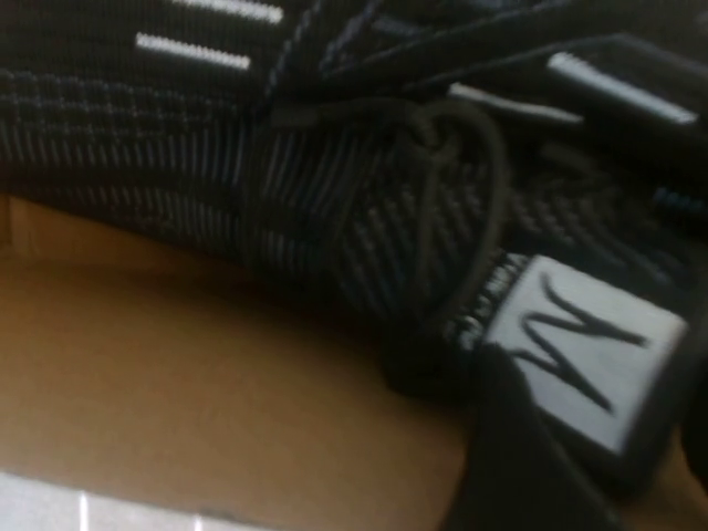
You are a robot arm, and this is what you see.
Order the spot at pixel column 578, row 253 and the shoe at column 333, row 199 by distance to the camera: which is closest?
The spot at pixel column 578, row 253

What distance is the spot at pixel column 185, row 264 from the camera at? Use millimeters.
224 mm

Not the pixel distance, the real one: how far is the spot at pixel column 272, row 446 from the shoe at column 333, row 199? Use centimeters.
5.4 cm

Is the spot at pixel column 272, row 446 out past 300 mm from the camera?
No

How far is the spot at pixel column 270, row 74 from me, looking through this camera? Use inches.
5.6 in

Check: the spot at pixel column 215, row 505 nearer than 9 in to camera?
Yes

